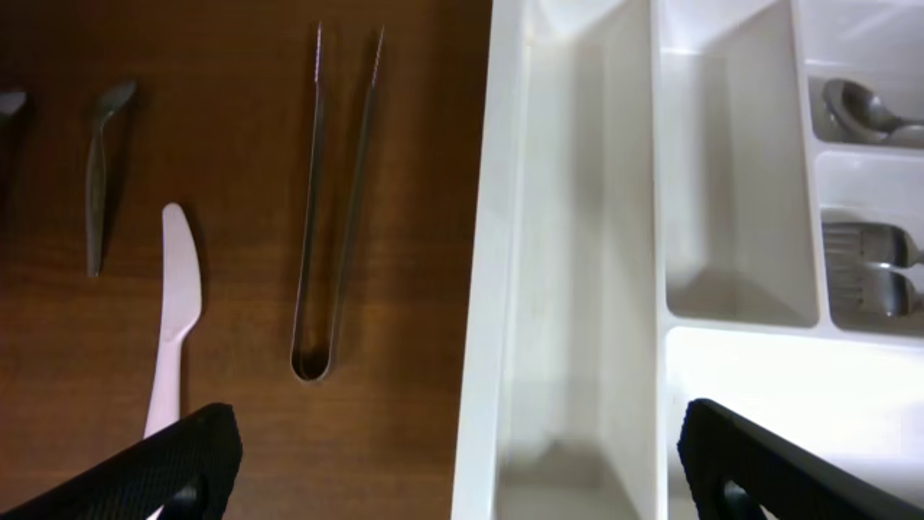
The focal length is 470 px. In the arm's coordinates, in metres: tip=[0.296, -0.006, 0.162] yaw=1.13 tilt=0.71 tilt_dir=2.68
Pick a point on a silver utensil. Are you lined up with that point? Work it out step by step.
Silver utensil: pixel (117, 96)
Going straight down, the gripper lands at: (456, 403)
Error right in the picture ≈ -0.220 m
Error up in the picture ≈ 0.185 m
Picture right, in the arm's axes = (cos(yaw), sin(yaw)) = (cos(1.13), sin(1.13)) = (0.427, 0.904)
Picture up, in the arm's axes = (-sin(yaw), cos(yaw)) = (-0.904, 0.427)
Move = error right × picture right + error up × picture up = -0.220 × (0.427, 0.904) + 0.185 × (-0.904, 0.427) = (-0.261, -0.120) m
Goal = tip + move = (0.296, -0.006) + (-0.261, -0.120) = (0.035, -0.126) m
Distance to move = √((-0.261)² + (-0.120)²) = 0.287 m
Lined up (within 0.02 m)? 0.287 ≥ 0.02, so no
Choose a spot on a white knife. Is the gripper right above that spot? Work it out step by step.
White knife: pixel (181, 309)
Going straight down, the gripper lands at: (456, 403)
Error right in the picture ≈ -0.159 m
Error up in the picture ≈ 0.048 m
Picture right, in the arm's axes = (cos(yaw), sin(yaw)) = (cos(1.13), sin(1.13)) = (0.427, 0.904)
Picture up, in the arm's axes = (-sin(yaw), cos(yaw)) = (-0.904, 0.427)
Move = error right × picture right + error up × picture up = -0.159 × (0.427, 0.904) + 0.048 × (-0.904, 0.427) = (-0.111, -0.123) m
Goal = tip + move = (0.296, -0.006) + (-0.111, -0.123) = (0.185, -0.129) m
Distance to move = √((-0.111)² + (-0.123)²) = 0.166 m
Lined up (within 0.02 m)? 0.166 ≥ 0.02, so no
